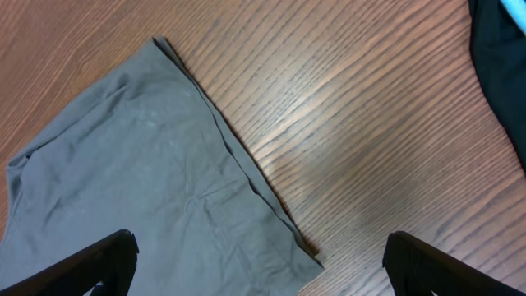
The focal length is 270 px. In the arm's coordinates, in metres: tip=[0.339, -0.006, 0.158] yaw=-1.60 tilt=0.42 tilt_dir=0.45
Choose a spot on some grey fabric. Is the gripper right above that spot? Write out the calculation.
Grey fabric: at (137, 164)
Going straight down, the gripper lands at: (296, 173)
Error right in the image: about -0.178 m
Error up in the image: about 0.003 m
Image right, in the arm's axes = (cos(yaw), sin(yaw)) = (cos(-1.60), sin(-1.60)) = (-0.029, -1.000)
Image up, in the arm's axes = (-sin(yaw), cos(yaw)) = (1.000, -0.029)
Move = error right * image right + error up * image up = -0.178 * (-0.029, -1.000) + 0.003 * (1.000, -0.029) = (0.008, 0.178) m
Goal = tip + move = (0.339, -0.006) + (0.008, 0.178) = (0.347, 0.172) m
Length of the move = sqrt(0.008^2 + 0.178^2) = 0.178 m
Lined up (within 0.02 m)? 0.178 >= 0.02, so no
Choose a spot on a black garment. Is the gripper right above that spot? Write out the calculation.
Black garment: at (497, 48)
Going straight down, the gripper lands at: (296, 173)
Error right in the image: about 0.158 m
Error up in the image: about 0.108 m
Image right, in the arm's axes = (cos(yaw), sin(yaw)) = (cos(-1.60), sin(-1.60)) = (-0.029, -1.000)
Image up, in the arm's axes = (-sin(yaw), cos(yaw)) = (1.000, -0.029)
Move = error right * image right + error up * image up = 0.158 * (-0.029, -1.000) + 0.108 * (1.000, -0.029) = (0.103, -0.161) m
Goal = tip + move = (0.339, -0.006) + (0.103, -0.161) = (0.442, -0.167) m
Length of the move = sqrt(0.103^2 + (-0.161)^2) = 0.191 m
Lined up (within 0.02 m)? 0.191 >= 0.02, so no
